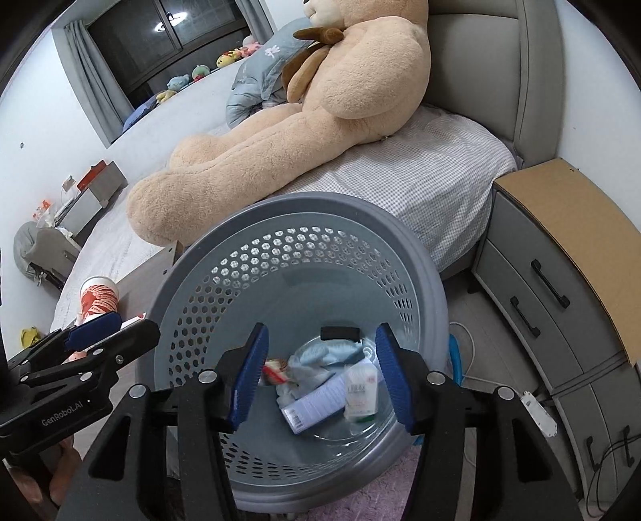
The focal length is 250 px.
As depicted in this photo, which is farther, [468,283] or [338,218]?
[468,283]

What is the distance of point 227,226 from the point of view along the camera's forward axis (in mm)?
247

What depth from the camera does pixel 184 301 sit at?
0.788 ft

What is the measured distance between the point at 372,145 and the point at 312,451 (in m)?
0.622

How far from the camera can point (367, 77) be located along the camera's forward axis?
0.315 m

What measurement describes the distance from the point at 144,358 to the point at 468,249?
0.653 metres

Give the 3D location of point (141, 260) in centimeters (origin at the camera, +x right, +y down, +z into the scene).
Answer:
(-49.1, -3.7, 53.8)

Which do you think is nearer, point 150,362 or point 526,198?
point 150,362

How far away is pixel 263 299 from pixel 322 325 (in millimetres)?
119

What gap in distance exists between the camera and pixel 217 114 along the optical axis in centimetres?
130.1

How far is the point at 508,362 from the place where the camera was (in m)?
0.552

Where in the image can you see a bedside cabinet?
(561, 257)

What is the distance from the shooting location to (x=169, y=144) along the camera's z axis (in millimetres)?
1323

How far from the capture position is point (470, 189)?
0.419m

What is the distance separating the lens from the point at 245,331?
12.47 inches

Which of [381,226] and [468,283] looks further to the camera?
[468,283]

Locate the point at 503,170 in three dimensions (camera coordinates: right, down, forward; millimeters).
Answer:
(411, -234, 408)
